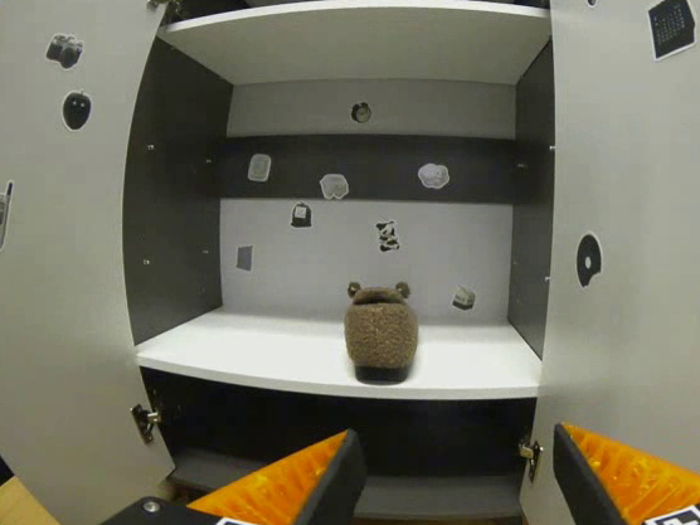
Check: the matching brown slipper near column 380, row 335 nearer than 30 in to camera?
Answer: yes
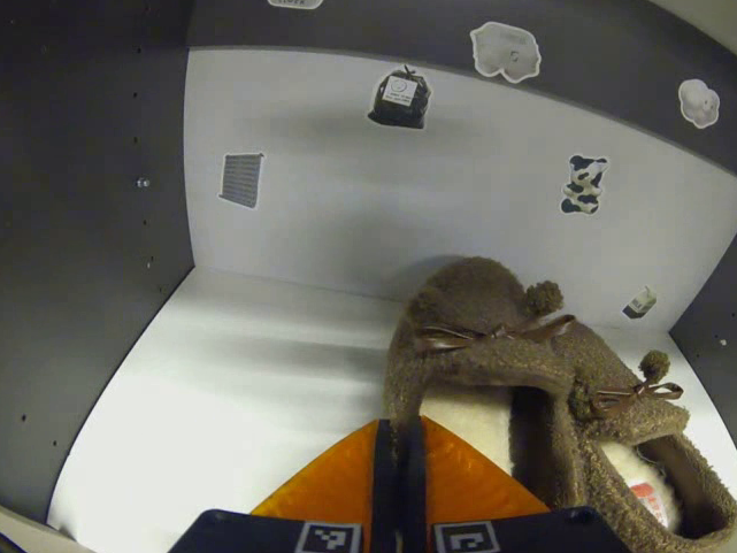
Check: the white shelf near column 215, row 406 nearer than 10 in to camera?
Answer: yes
